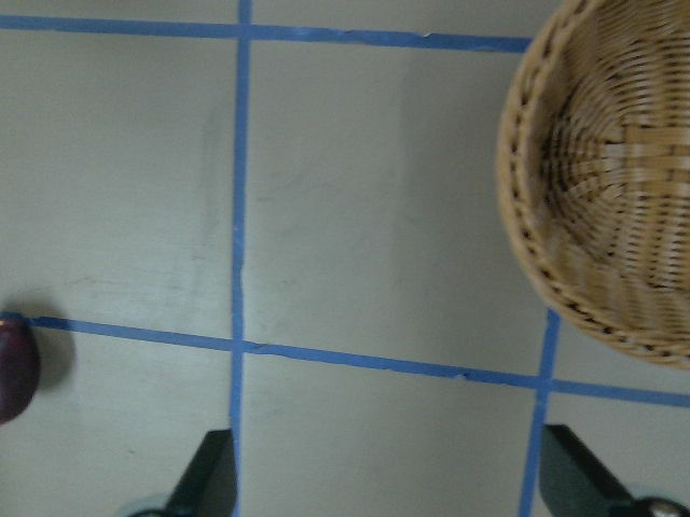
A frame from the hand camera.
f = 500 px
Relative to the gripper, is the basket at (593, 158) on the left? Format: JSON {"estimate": false}
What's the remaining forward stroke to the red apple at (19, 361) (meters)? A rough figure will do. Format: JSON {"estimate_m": 0.24}
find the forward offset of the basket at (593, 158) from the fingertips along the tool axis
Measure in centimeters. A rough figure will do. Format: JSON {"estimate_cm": 18}
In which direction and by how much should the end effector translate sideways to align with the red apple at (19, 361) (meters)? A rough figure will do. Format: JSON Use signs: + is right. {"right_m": -0.28}
